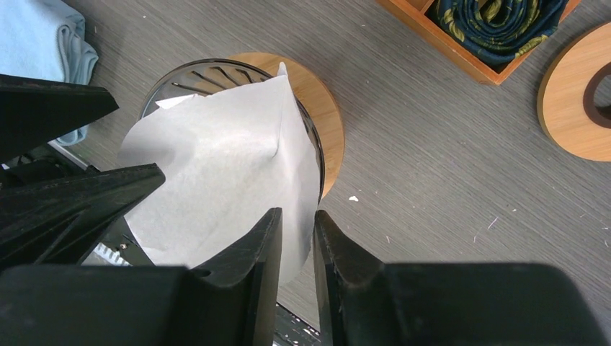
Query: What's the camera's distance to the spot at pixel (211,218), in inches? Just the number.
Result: 6.3
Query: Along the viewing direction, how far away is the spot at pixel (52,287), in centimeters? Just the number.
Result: 3.2
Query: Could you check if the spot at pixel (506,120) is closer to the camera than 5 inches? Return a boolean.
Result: false
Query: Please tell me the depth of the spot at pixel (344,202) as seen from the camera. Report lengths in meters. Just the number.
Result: 0.369
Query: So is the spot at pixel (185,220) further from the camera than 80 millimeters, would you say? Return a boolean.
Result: true
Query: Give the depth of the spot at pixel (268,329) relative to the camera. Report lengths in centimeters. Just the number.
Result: 9.4
